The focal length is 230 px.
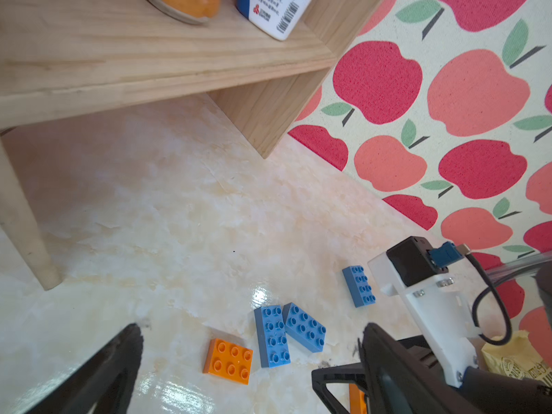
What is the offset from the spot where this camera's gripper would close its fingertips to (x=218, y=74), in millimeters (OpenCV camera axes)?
(-33, -140, 69)

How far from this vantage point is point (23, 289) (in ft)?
0.65

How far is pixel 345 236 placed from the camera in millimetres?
510

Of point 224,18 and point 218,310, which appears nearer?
point 224,18

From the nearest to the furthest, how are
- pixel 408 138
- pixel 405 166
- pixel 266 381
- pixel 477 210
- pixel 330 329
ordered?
pixel 266 381, pixel 330 329, pixel 408 138, pixel 405 166, pixel 477 210

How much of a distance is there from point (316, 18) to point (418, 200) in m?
0.56

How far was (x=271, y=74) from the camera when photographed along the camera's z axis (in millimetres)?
227

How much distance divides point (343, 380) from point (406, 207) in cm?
60.7

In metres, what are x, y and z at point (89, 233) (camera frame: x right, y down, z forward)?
(-0.217, 0.029, 0.251)

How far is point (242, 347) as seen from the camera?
0.27 m

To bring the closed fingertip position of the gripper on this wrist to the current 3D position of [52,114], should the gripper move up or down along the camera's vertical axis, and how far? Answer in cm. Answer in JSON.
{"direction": "up", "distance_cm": 8.7}

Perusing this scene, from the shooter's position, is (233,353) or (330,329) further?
(330,329)

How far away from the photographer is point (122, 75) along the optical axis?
0.369ft

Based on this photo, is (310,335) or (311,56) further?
(310,335)

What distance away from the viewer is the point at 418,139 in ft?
1.95

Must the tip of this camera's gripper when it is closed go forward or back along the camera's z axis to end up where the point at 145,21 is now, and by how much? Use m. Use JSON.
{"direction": "forward", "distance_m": 0.049}

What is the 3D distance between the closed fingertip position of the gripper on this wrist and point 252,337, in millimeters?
232

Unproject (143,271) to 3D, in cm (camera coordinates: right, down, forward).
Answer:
(-15.9, 7.2, 26.4)

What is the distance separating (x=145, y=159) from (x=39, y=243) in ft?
0.70

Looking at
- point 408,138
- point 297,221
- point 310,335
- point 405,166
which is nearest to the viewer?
point 310,335

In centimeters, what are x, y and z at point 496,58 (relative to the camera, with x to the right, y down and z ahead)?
(40.7, -26.0, 46.8)

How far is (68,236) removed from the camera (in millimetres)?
238

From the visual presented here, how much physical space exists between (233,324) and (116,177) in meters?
0.24

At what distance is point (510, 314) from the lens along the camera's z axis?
2.484 feet

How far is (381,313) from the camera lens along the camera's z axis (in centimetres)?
45.2

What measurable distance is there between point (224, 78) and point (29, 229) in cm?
16.2
